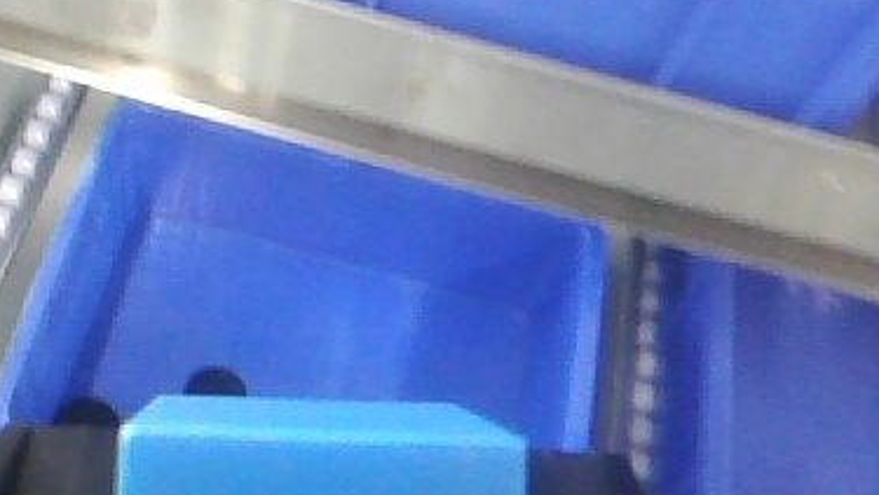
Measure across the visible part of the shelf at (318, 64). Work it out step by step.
Actual size ≈ 6.9 cm
Opposite edges: (298, 138), (335, 3)
Size in the image = sqrt((335 - 298)^2 + (138 - 3)^2) = 140 px
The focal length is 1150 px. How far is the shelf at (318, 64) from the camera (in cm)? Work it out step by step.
Depth = focal length * actual size / size in the image = 1150 * 6.9 / 140 = 56.7 cm
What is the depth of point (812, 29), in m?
0.502
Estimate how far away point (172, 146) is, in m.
0.934
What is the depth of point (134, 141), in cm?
91.0
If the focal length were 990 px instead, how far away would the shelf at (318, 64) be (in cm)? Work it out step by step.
Depth = focal length * actual size / size in the image = 990 * 6.9 / 140 = 48.8 cm
